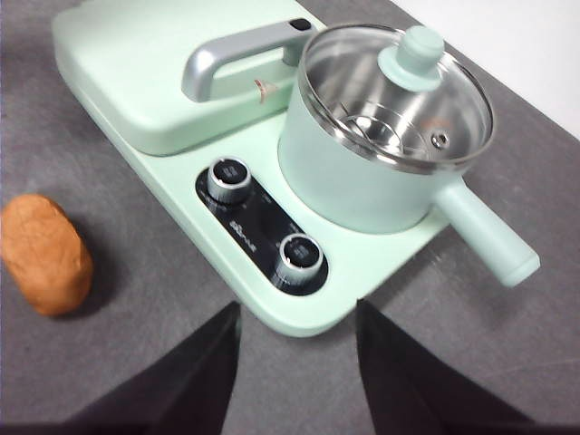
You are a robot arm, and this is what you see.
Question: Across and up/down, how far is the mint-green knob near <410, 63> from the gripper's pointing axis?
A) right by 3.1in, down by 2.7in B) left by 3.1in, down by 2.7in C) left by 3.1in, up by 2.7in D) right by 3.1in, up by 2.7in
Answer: D

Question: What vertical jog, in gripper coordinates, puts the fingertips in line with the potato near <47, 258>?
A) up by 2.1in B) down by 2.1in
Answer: B

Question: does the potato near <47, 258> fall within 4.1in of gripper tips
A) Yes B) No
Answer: B

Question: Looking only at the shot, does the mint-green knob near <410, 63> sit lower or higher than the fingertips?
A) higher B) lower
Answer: A

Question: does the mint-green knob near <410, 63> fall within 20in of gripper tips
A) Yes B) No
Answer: A

